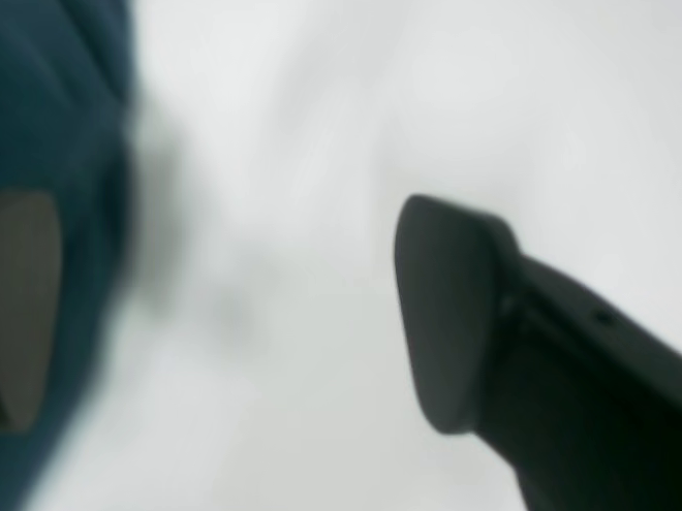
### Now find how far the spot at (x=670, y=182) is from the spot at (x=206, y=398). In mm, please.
274 millimetres

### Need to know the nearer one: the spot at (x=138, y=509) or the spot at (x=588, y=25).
the spot at (x=138, y=509)

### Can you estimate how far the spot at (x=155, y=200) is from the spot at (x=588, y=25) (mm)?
255 millimetres

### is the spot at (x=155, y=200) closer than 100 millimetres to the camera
nope

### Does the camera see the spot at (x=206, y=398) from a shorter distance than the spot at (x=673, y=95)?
yep

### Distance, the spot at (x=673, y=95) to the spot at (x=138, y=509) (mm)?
352 millimetres

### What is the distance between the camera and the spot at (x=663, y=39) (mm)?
360 millimetres

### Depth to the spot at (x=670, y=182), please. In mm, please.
346 millimetres

